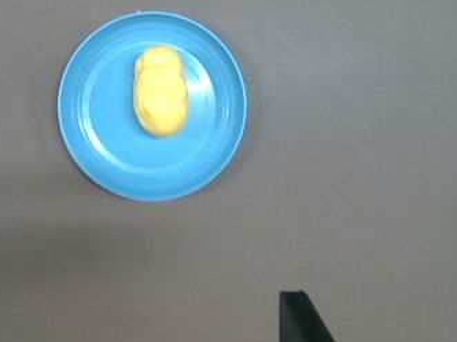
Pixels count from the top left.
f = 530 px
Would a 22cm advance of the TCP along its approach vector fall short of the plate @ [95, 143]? yes
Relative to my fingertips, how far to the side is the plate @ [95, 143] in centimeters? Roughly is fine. 5cm to the left, approximately.
